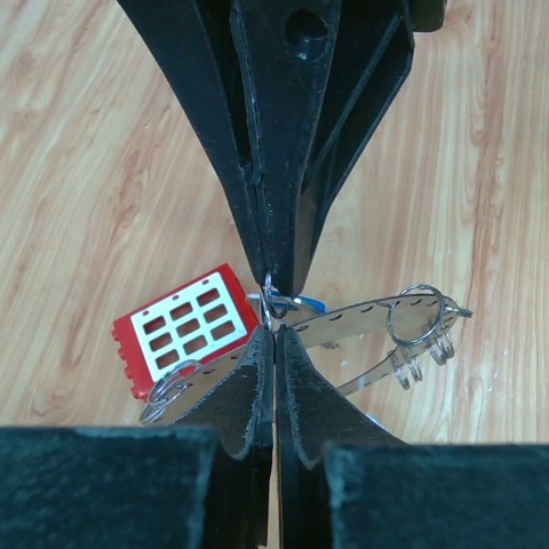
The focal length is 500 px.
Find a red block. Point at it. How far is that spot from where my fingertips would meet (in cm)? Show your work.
Where the fingertips would meet: pixel (276, 337), depth ≈ 14.9 cm
Red block: pixel (185, 334), depth ≈ 34.8 cm
Forward = object depth − fingertip depth = 34.8 − 14.9 = 19.9 cm
Right of the fingertips ≈ -6.6 cm
Down from the fingertips ≈ 2.1 cm
Distance = √(forward² + right² + down²) = √(19.9² + (-6.6)² + 2.1²) = 21.1 cm
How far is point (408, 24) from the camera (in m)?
0.128
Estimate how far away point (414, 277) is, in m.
0.370
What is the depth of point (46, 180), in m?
0.474
